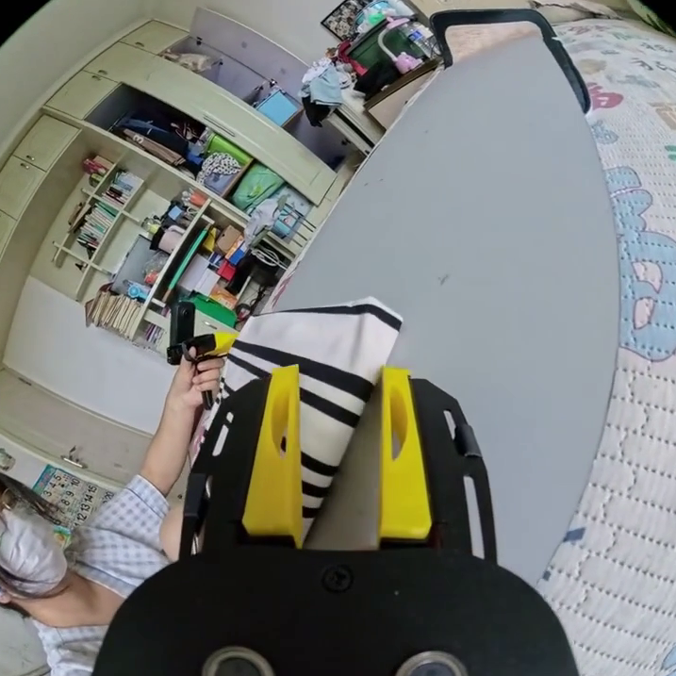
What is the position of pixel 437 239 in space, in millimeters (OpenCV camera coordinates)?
(91, -93, 228)

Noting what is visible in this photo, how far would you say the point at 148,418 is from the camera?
2.240 metres

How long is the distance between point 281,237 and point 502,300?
2331mm

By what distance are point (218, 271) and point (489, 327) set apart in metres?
2.499

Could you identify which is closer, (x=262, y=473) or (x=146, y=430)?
(x=262, y=473)

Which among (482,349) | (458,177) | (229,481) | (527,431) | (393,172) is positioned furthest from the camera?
(393,172)

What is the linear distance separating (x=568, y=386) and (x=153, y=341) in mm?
2415

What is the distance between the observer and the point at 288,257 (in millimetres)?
2221

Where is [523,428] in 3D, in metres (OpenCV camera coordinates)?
(0.092, 0.041, 0.106)

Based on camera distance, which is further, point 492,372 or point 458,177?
point 458,177

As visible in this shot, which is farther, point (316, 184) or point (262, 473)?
point (316, 184)

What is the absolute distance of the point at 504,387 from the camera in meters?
0.124

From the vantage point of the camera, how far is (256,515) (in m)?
0.056

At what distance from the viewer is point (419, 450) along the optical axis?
0.245ft

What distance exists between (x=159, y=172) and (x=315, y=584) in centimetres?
259.7

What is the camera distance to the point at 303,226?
7.494ft

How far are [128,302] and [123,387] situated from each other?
1.010 m

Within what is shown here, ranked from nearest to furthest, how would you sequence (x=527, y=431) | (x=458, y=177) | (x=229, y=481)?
(x=229, y=481) < (x=527, y=431) < (x=458, y=177)

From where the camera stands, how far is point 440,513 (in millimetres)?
56

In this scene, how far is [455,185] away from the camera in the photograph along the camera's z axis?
251 millimetres

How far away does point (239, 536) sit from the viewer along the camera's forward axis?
51mm

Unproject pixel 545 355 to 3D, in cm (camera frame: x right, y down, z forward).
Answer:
(10.9, 0.6, 11.4)

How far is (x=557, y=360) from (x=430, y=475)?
0.100m
